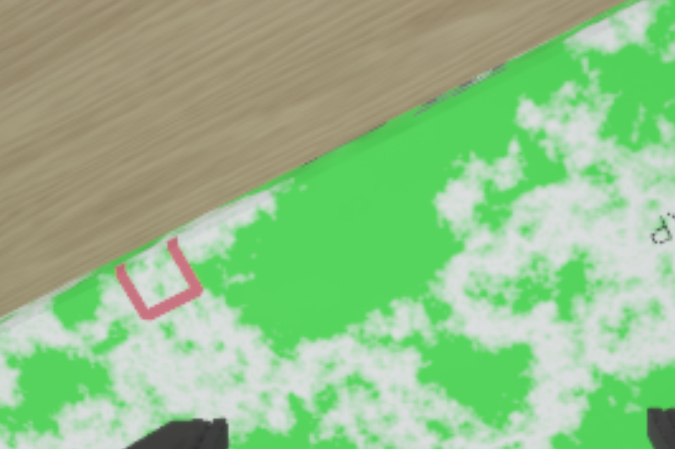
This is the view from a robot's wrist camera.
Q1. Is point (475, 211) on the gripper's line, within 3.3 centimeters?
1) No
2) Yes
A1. 2

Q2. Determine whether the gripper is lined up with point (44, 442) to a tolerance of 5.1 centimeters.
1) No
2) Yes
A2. 1

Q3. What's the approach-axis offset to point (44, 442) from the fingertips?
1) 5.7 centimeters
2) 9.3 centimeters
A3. 2

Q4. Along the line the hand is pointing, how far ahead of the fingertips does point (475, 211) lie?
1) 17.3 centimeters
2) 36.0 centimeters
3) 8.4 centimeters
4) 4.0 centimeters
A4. 3

